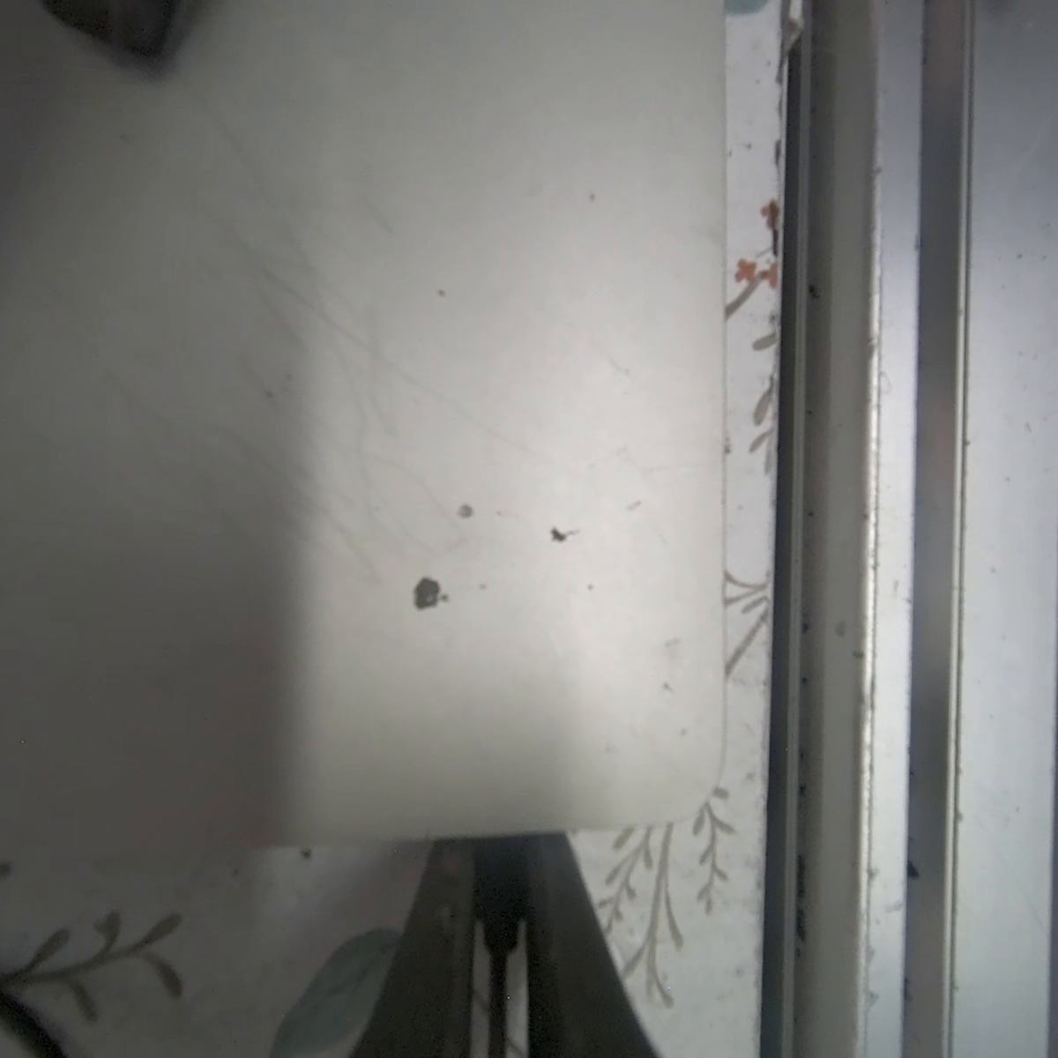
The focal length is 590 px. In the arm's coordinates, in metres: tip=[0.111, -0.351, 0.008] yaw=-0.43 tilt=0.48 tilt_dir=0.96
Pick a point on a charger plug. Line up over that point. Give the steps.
Charger plug: pixel (499, 903)
Where the gripper would land: (518, 859)
Offset right in the image ≈ -0.004 m
Offset up in the image ≈ -0.002 m
Image right, in the arm's axes = (cos(yaw), sin(yaw)) = (cos(-0.43), sin(-0.43)) = (0.909, -0.417)
Image up, in the arm's axes = (-sin(yaw), cos(yaw)) = (0.417, 0.909)
Move = offset right × image right + offset up × image up = -0.004 × (0.909, -0.417) + (-0.002) × (0.417, 0.909) = (-0.004, 0.000) m
Goal = tip + move = (0.111, -0.351) + (-0.004, 0.000) = (0.107, -0.351) m
Length of the move = √((-0.004)² + 0.000²) = 0.004 m
Lined up to begin with (within 0.02 m)? 0.004 < 0.02, so yes
